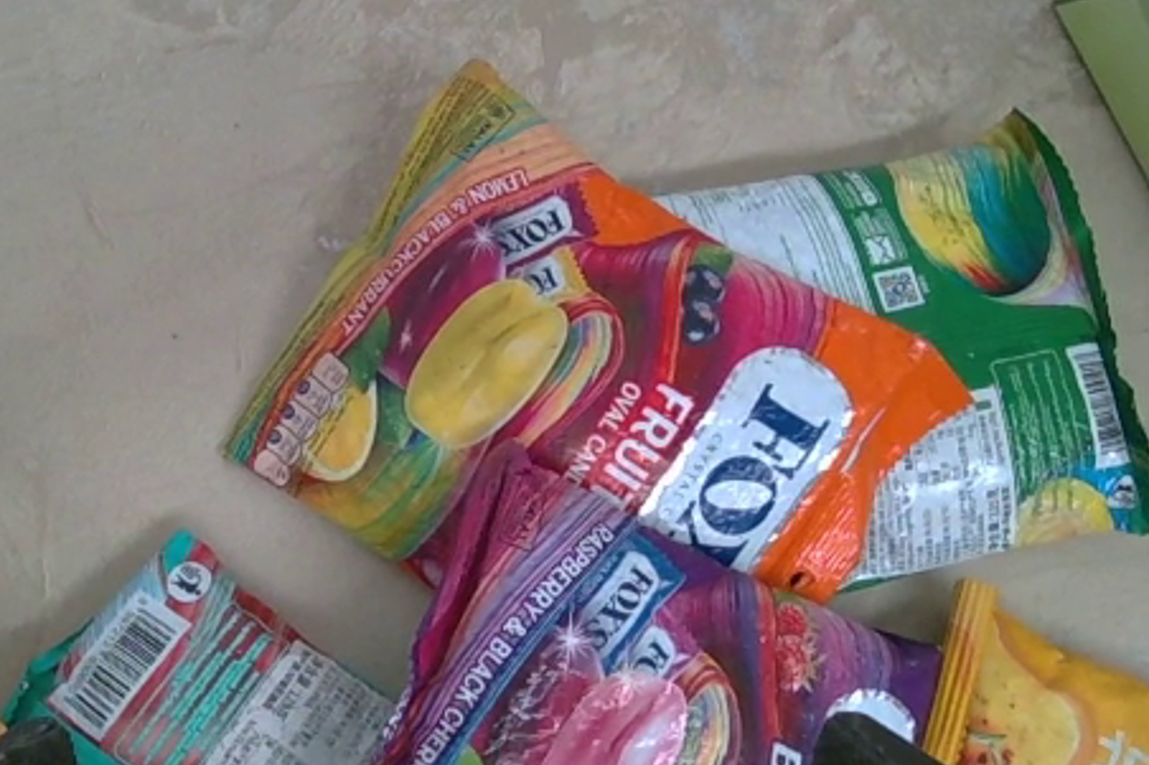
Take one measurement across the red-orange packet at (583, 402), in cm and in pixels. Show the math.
True span ~ 16.5 cm
Edge pixels: (347, 254), (851, 571)
Apparent span = sqrt((851 - 347)**2 + (571 - 254)**2) = 595 px
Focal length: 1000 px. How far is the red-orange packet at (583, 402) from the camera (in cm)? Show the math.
Depth = focal length * true span / apparent span = 1000 * 16.5 / 595 = 27.7 cm
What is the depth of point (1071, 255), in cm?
29.3
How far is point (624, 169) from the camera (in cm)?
32.6
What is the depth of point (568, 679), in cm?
22.6
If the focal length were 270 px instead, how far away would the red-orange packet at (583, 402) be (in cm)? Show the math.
Depth = focal length * true span / apparent span = 270 * 16.5 / 595 = 7.5 cm
